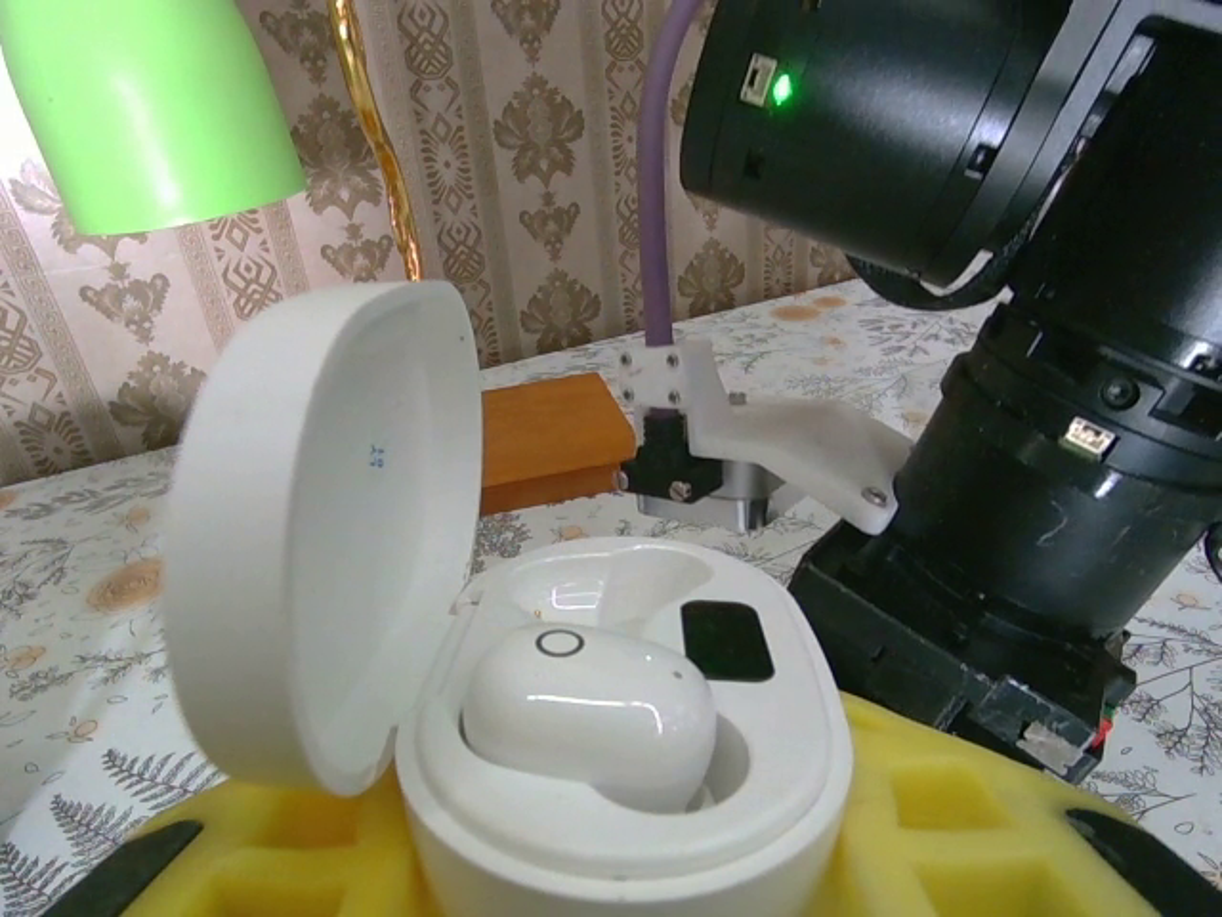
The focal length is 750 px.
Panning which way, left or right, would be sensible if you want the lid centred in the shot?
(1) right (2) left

(2) left

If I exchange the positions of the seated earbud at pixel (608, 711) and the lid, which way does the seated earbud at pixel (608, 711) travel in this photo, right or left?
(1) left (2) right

(1) left

